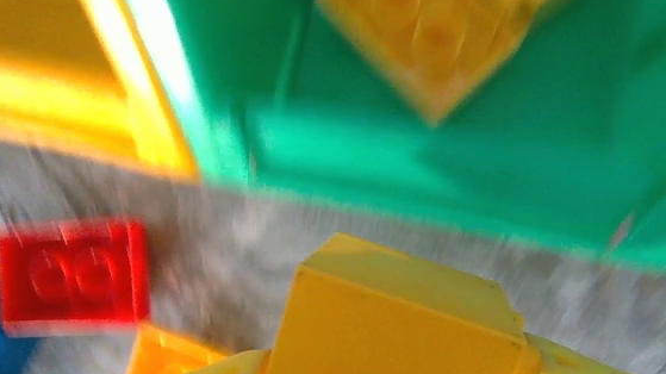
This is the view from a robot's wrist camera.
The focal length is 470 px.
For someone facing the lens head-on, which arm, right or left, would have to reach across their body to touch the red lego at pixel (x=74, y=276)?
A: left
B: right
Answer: A: left
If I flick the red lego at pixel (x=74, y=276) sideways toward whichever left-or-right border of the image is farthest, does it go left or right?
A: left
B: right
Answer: B: right
